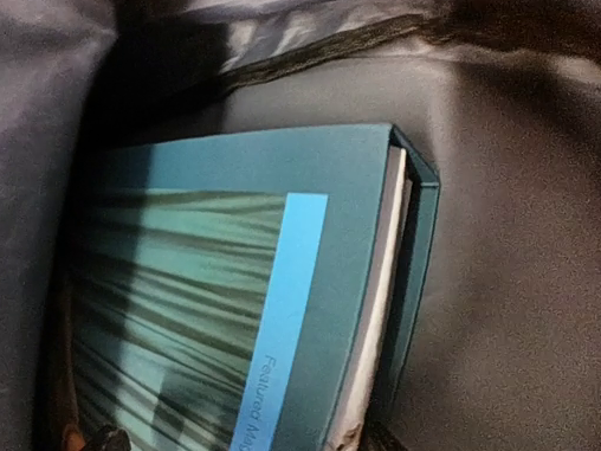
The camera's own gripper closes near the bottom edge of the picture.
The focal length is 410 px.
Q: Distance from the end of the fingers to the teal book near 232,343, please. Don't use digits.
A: One inch.
